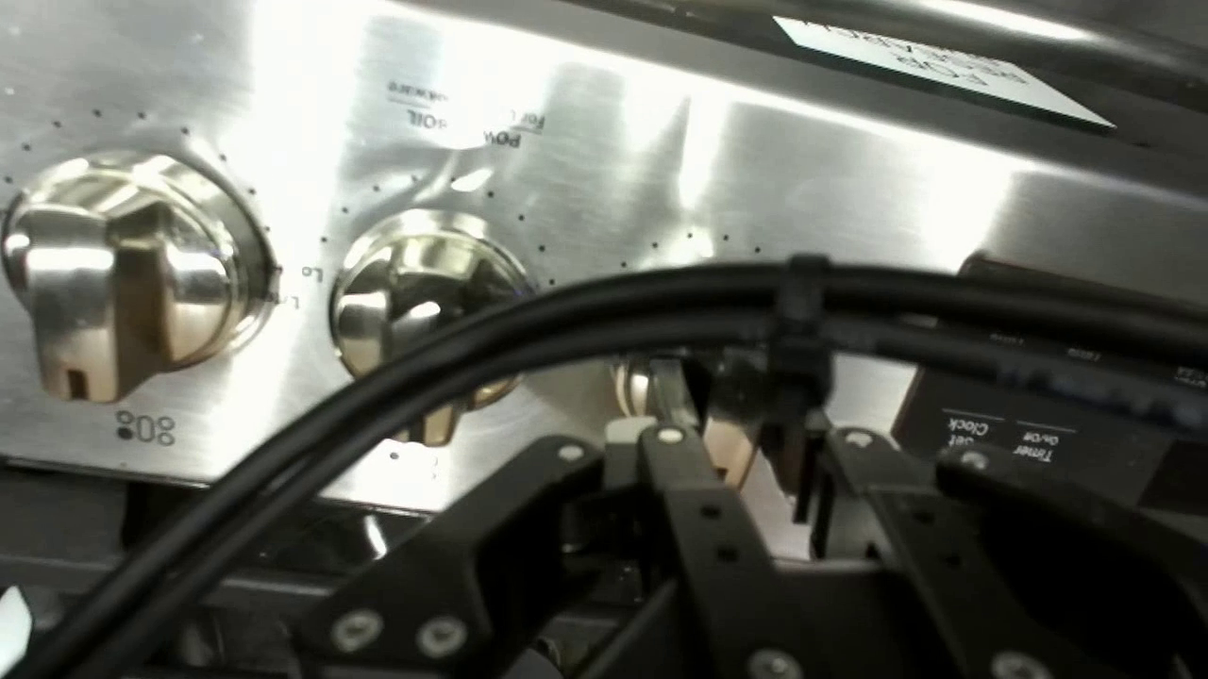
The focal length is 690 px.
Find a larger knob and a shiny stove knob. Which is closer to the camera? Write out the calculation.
Larger knob: at (141, 273), depth ~ 14.6 cm
Shiny stove knob: at (728, 446), depth ~ 16.7 cm
Comparison: 14.6 < 16.7
Answer: larger knob
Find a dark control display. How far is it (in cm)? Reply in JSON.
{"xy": [992, 423], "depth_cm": 20.9}
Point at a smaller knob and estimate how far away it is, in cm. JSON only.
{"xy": [426, 292], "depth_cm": 15.0}
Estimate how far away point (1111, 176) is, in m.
0.180
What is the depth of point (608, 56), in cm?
15.9
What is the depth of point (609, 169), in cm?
17.0
